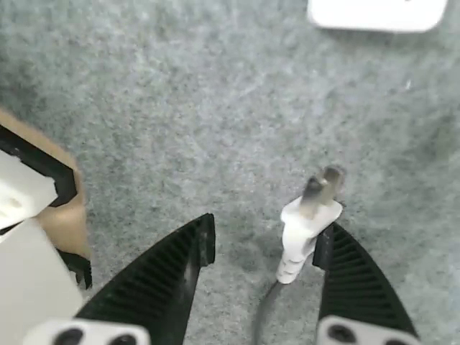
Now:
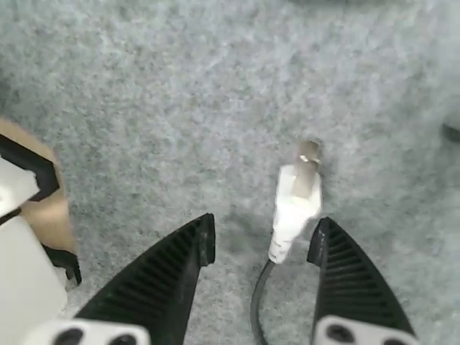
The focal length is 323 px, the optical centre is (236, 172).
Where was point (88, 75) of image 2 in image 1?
[118, 90]
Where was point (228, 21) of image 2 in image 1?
[267, 51]
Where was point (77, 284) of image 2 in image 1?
[86, 288]
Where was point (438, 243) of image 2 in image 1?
[446, 277]
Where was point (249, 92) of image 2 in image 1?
[280, 120]
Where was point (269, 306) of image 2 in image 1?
[276, 322]
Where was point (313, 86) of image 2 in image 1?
[344, 120]
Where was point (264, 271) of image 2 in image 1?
[273, 289]
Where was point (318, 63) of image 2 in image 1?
[353, 99]
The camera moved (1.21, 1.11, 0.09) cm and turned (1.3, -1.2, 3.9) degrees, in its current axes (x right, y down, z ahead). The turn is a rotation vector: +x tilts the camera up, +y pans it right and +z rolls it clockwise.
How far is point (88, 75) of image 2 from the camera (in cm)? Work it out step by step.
Match in image 1: (118, 90)
Lens distortion: small
Corrected for the turn = (118, 90) rotated by (-1.3, 1.2, -3.9) degrees = (121, 106)
Shift in x = 121 - 88 = 33 px
Pixels from centre = 121 - 236 = -115 px
Depth = (focal length * move right - pixels from centre * move ahead) / shift = (323 * 1.21 - (-115) * 0.09) / 33 = (390.83 - (-10.35)) / 33 = 401.18 / 33 = 12.2 cm
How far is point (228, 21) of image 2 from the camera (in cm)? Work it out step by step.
Match in image 1: (267, 51)
Lens distortion: small
Corrected for the turn = (267, 51) rotated by (-1.3, 1.2, -3.9) degrees = (266, 57)
Shift in x = 266 - 228 = 38 px
Pixels from centre = 266 - 236 = 30 px
Depth = (focal length * move right - pixels from centre * move ahead) / shift = (323 * 1.21 - 30 * 0.09) / 38 = (390.83 - 2.7) / 38 = 388.13 / 38 = 10.2 cm
